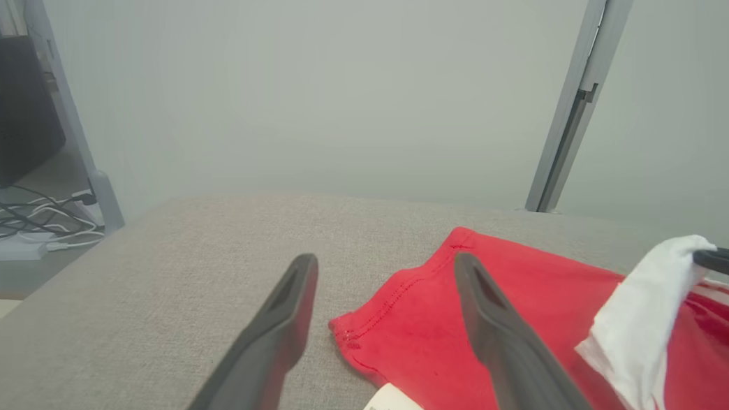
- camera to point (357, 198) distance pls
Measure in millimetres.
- Around 447 mm.
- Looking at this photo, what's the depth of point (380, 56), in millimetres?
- Estimated at 633 mm.
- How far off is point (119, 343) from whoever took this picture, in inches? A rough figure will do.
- Somewhere near 9 in.
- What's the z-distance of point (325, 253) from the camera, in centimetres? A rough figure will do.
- Estimated at 31 cm.
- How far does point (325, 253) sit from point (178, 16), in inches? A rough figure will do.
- Just about 22 in.
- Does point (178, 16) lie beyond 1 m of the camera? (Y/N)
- N.
